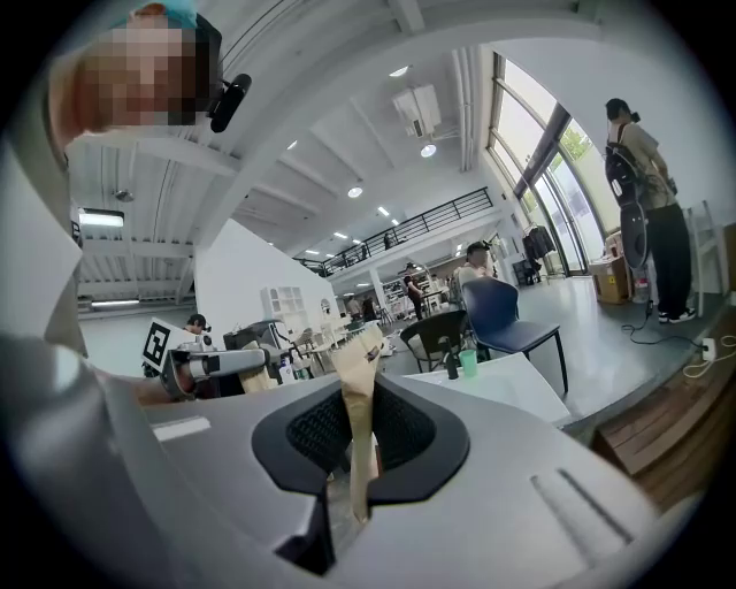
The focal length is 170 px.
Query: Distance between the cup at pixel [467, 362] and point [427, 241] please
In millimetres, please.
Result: I get 5749 millimetres.
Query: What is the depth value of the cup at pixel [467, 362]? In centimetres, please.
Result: 59.0 centimetres or so.
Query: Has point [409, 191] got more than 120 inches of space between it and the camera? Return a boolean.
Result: true
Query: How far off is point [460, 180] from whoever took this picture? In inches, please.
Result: The depth is 200.2 inches.
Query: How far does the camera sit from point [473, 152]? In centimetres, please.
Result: Close to 414.2 centimetres.
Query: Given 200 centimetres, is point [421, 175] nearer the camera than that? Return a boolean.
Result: false
